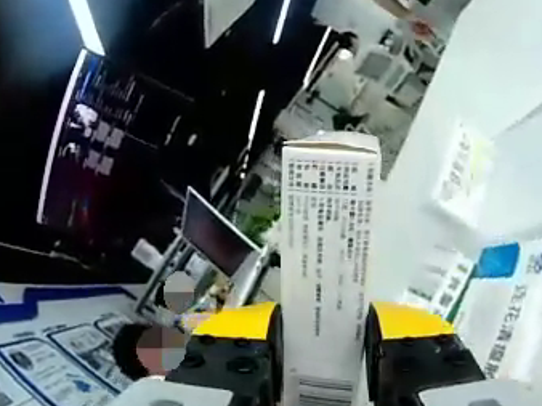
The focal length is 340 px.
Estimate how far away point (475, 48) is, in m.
0.636
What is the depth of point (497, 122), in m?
0.386
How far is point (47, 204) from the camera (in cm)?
245.9
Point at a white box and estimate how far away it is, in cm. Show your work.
Location: (331, 170)
Edges: (281, 279), (365, 282)
Span in the image = sqrt((365 - 281)**2 + (282 - 279)**2) = 84 px
Physical span ~ 2.5 cm
Distance = focal length * physical span / span in the image = 340 * 2.5 / 84 = 10.1 cm
